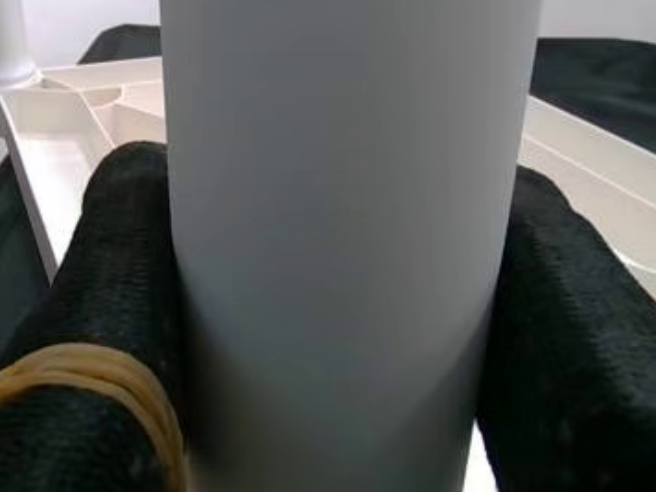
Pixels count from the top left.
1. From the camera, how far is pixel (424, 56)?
59 mm
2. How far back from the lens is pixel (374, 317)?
67 mm
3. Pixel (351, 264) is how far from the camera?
65 mm
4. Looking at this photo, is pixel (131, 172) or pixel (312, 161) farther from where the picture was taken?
pixel (131, 172)
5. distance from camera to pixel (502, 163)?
68 mm
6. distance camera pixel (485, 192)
67 mm
